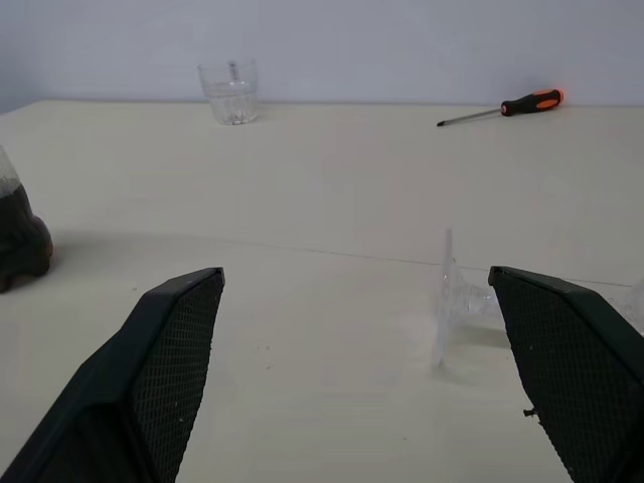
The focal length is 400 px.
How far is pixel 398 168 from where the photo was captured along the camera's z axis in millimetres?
414

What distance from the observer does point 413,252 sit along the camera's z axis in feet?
0.95

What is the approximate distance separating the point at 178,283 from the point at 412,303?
0.611ft

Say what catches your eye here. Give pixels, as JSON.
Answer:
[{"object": "glass", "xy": [453, 297]}]

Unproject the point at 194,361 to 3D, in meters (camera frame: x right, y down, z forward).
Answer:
(-0.025, 0.024, 0.080)

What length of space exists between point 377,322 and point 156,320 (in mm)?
183

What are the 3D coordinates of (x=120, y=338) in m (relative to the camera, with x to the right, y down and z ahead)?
(-0.032, 0.016, 0.065)

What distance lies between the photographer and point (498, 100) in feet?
1.75

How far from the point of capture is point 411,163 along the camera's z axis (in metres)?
0.42

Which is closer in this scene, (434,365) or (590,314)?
(590,314)

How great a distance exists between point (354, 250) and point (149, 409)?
0.24 meters

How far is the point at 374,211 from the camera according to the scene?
0.34m

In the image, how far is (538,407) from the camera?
3.18 inches

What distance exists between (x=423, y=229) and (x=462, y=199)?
6.4 centimetres

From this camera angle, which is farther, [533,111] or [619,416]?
[533,111]

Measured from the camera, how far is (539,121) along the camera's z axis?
50.3 cm

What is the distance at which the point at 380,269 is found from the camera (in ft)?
0.91

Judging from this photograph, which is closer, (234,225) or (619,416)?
(619,416)
